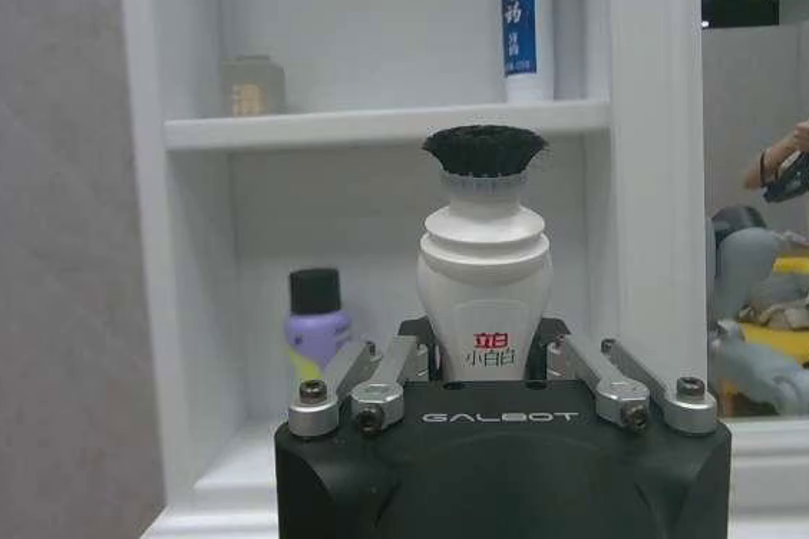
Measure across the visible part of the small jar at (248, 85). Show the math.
Physical size ≈ 3.7 cm
Edges: (224, 87), (284, 84)
Size in the image = √((284 − 224)² + (87 − 84)²) = 60 px
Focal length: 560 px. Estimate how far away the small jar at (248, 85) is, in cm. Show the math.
Distance from the camera = focal length × physical size / size in the image = 560 × 3.7 / 60 = 34.5 cm
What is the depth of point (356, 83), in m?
0.404
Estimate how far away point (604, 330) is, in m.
0.375
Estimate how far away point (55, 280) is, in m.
0.439
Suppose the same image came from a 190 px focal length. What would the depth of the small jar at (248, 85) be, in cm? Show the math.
Distance from the camera = focal length × physical size / size in the image = 190 × 3.7 / 60 = 11.7 cm
